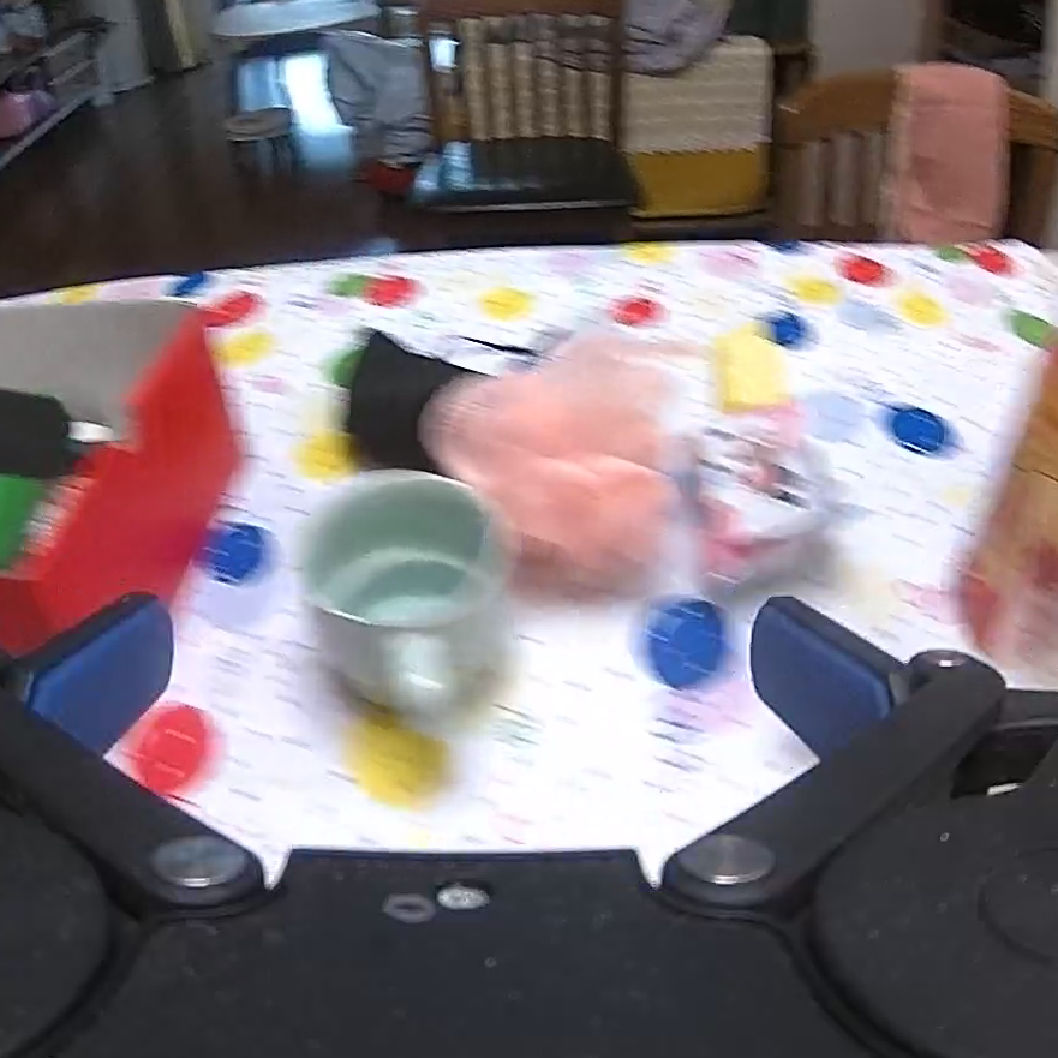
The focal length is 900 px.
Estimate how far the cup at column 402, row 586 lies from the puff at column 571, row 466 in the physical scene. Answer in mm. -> 94 mm
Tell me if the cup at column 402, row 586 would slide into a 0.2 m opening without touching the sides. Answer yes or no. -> yes
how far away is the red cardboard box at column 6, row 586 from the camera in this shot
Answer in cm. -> 30.1 cm
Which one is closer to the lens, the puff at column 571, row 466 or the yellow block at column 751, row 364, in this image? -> the puff
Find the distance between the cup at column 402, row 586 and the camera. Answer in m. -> 0.399 m
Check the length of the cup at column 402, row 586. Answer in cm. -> 11.1 cm
